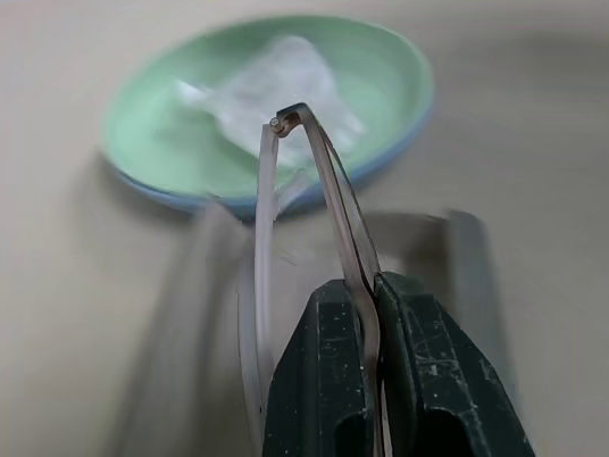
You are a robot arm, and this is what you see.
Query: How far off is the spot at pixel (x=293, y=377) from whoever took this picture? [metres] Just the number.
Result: 0.067
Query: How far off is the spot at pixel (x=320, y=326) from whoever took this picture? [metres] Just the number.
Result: 0.074
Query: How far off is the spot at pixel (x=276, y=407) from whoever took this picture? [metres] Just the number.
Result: 0.063
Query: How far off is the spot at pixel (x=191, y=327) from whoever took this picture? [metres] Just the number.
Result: 0.176
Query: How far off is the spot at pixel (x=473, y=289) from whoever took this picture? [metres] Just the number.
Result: 0.177
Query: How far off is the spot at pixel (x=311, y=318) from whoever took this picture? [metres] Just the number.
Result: 0.076
